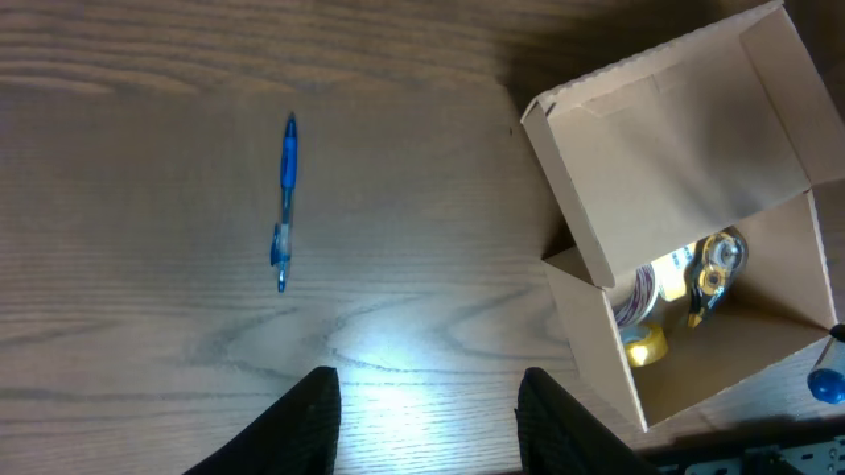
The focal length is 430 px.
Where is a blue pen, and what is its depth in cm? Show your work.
Location: (280, 248)
Opposite edges: (278, 290), (289, 117)
Span in pixels = √((289 - 278)² + (290 - 117)²) = 173 px
Real span ≈ 14.5 cm
Depth = focal length · real span / span in pixels = 430 · 14.5 / 173 = 36.0 cm
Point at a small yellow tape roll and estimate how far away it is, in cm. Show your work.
Location: (643, 338)
Opposite edges: (639, 325), (650, 361)
Span in pixels = √((650 - 639)² + (361 - 325)²) = 38 px
Real span ≈ 3.4 cm
Depth = focal length · real span / span in pixels = 430 · 3.4 / 38 = 38.5 cm
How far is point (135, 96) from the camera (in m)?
0.324
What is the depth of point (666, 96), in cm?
32.5
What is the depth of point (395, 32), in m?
0.350
